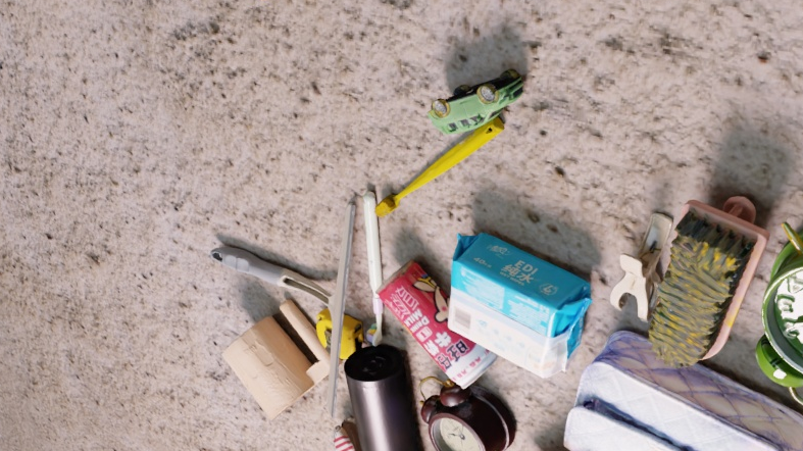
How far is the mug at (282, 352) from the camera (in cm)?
115.1
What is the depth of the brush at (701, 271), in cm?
71.8
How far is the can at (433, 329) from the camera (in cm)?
94.7
